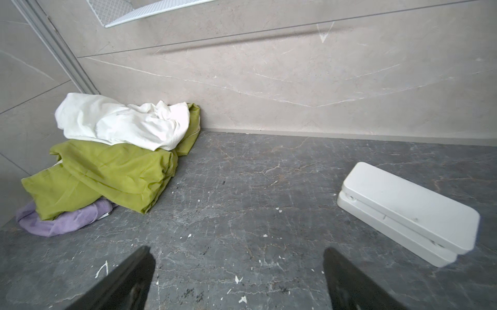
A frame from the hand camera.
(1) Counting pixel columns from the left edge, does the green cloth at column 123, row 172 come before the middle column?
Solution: yes
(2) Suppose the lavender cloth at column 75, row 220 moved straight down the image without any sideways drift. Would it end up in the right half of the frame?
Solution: no
